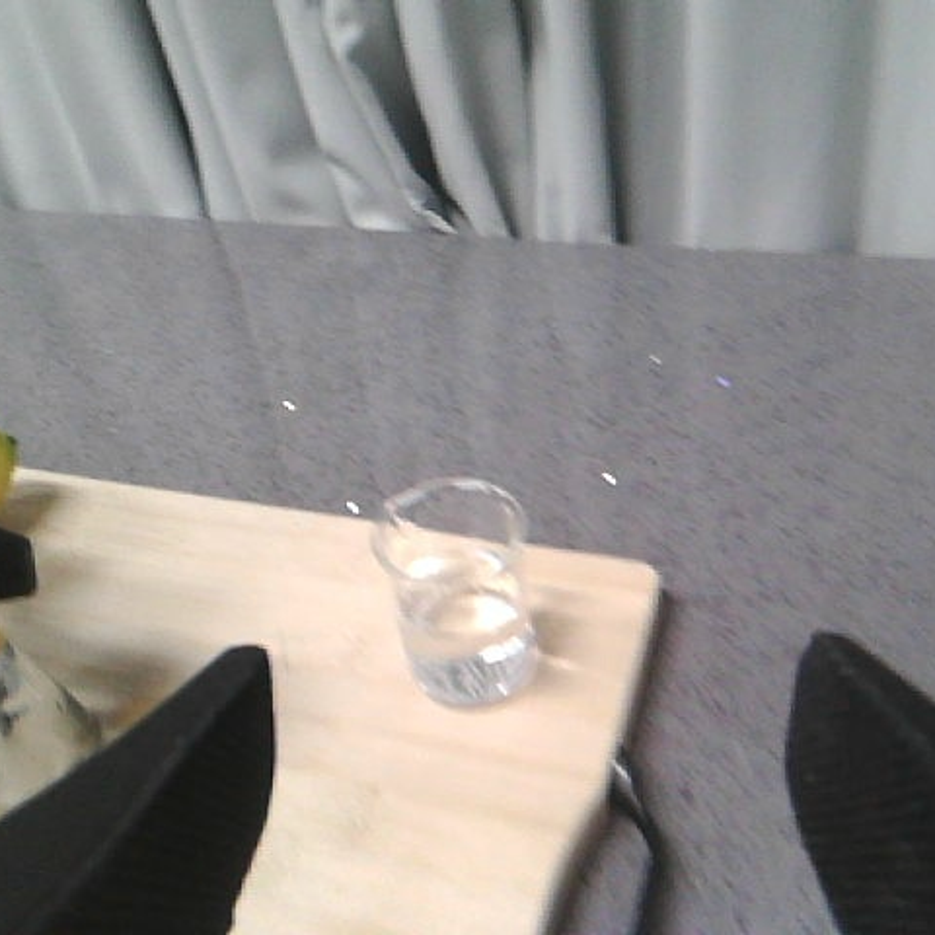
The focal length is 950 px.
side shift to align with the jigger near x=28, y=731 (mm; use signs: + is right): -156
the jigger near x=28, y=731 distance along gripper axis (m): 0.148
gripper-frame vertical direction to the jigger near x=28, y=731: down
